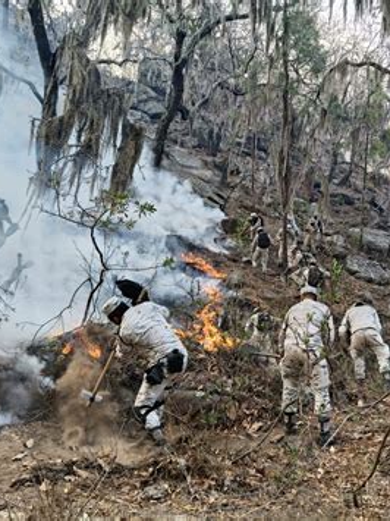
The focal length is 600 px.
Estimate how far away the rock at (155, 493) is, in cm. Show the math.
Edge pixels: (142, 492), (168, 491)
Physical size ≈ 22.1 cm
Apparent size = sqrt((168 - 142)^2 + (492 - 491)^2) = 26 px
Depth = focal length * physical size / apparent size = 600 * 22.1 / 26 = 510.0 cm
